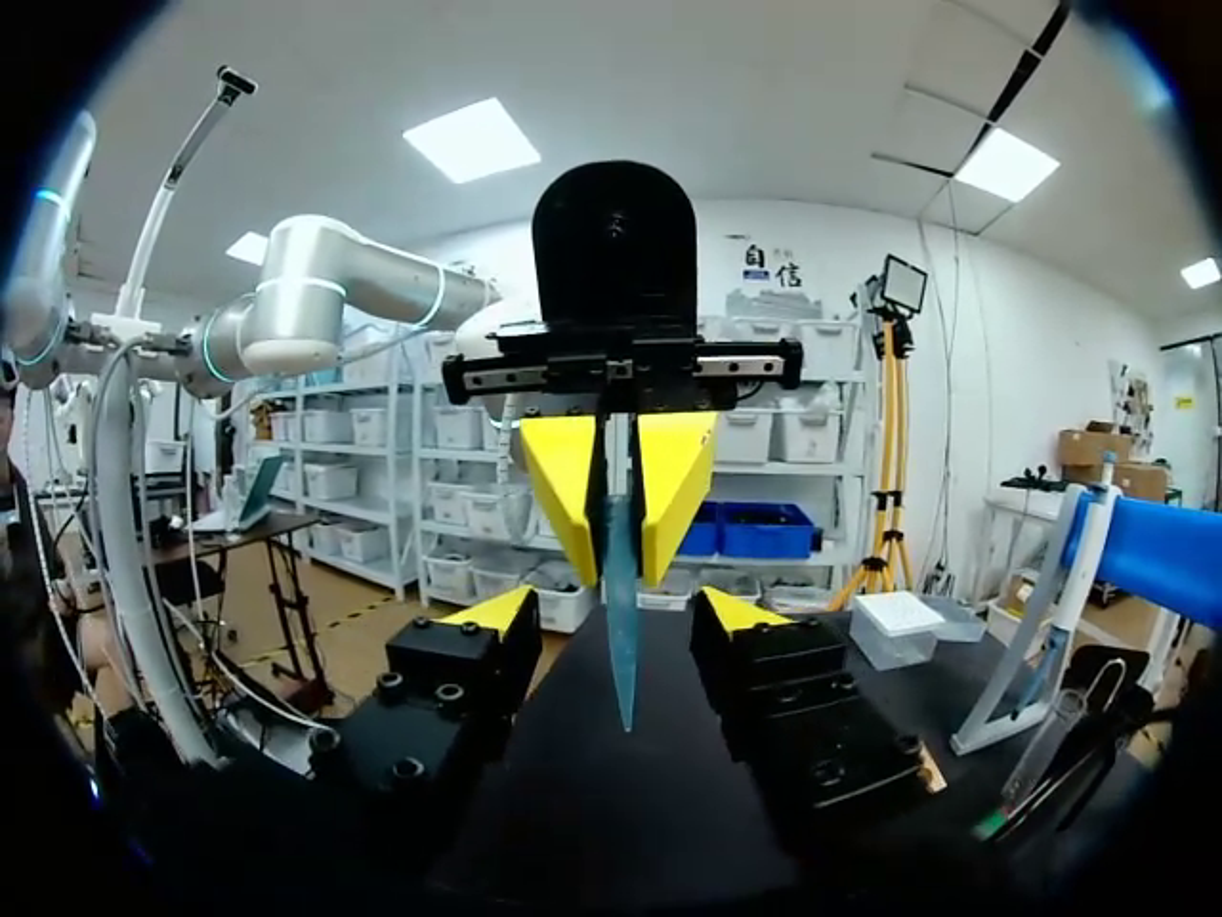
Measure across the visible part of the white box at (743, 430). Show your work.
Real size ≈ 22.0 cm
Edges: (743, 411), (743, 463)
Size in the image = 463 − 411 = 52 px
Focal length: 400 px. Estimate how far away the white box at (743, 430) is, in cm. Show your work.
Distance from the camera = focal length × real size / size in the image = 400 × 22.0 / 52 = 169.2 cm
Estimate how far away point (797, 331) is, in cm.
167.0
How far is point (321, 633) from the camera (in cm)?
152.1
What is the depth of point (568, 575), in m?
2.012
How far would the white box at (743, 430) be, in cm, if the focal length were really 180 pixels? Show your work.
Distance from the camera = focal length × real size / size in the image = 180 × 22.0 / 52 = 76.2 cm
